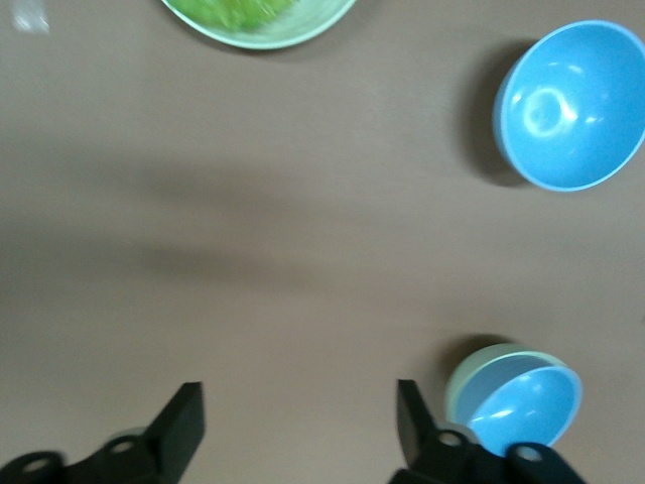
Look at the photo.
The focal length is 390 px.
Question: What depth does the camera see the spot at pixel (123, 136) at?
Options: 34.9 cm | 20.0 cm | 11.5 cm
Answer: 34.9 cm

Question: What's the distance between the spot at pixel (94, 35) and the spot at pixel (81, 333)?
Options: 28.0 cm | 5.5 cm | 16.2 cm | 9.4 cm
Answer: 28.0 cm

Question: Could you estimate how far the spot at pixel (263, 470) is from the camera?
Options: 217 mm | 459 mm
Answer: 459 mm

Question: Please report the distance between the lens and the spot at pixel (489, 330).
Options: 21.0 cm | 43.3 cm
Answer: 43.3 cm

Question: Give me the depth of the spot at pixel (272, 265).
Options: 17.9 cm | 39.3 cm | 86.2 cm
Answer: 39.3 cm

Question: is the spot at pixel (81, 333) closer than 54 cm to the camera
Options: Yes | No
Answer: Yes

